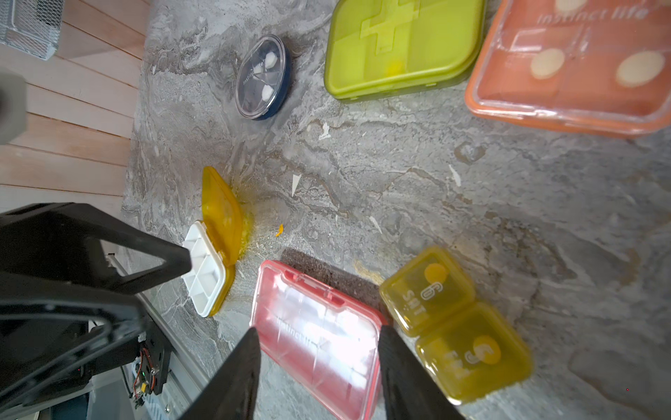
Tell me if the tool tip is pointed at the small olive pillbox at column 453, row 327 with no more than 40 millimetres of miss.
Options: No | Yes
No
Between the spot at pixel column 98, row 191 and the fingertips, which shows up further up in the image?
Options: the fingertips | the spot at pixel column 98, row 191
the spot at pixel column 98, row 191
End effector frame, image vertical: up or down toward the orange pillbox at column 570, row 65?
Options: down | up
up
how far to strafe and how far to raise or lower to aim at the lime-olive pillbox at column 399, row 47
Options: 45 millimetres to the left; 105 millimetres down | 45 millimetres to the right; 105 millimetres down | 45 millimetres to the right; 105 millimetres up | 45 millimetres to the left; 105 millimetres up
45 millimetres to the right; 105 millimetres up
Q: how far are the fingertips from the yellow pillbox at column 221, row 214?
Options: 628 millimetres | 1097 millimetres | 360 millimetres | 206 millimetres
206 millimetres
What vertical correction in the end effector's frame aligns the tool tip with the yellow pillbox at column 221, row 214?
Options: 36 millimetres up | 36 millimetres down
36 millimetres down
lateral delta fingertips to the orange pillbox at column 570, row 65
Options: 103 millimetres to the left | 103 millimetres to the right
103 millimetres to the right
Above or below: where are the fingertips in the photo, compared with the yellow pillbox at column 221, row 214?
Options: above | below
below
